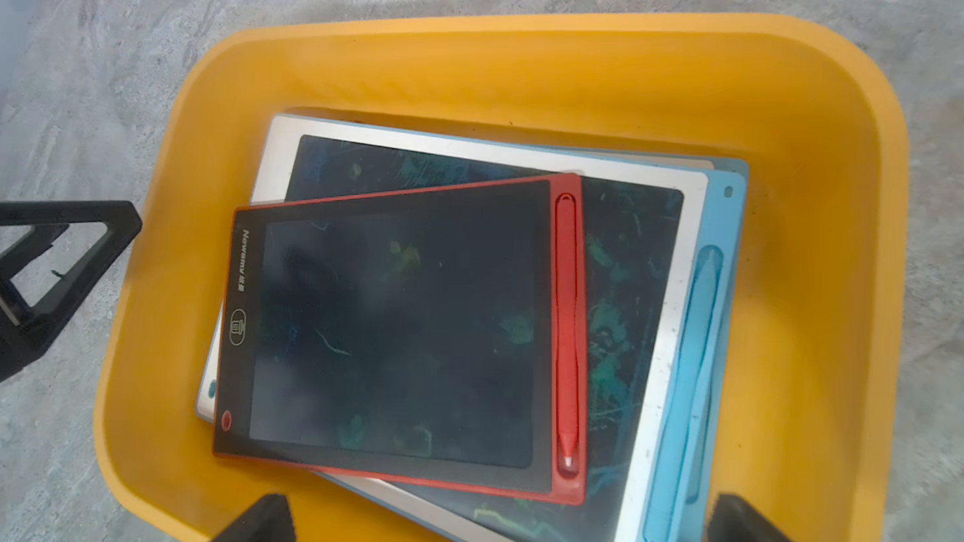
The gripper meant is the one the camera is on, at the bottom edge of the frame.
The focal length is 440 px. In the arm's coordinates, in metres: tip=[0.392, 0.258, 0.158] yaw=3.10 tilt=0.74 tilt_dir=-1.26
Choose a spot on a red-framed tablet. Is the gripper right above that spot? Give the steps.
Red-framed tablet: pixel (403, 341)
Spot straight below the gripper: (585, 444)
Gap right in the picture ≈ -0.092 m
Gap up in the picture ≈ 0.043 m
Picture right, in the arm's axes = (cos(yaw), sin(yaw)) = (cos(3.10), sin(3.10)) = (-0.999, 0.042)
Picture up, in the arm's axes = (-sin(yaw), cos(yaw)) = (-0.042, -0.999)
Move = gap right · picture right + gap up · picture up = -0.092 · (-0.999, 0.042) + 0.043 · (-0.042, -0.999) = (0.090, -0.047) m
Target = tip + move = (0.392, 0.258) + (0.090, -0.047) = (0.482, 0.211) m
Distance to move = √(0.090² + (-0.047)²) = 0.102 m
Lined up (within 0.02 m)? 0.102 ≥ 0.02, so no
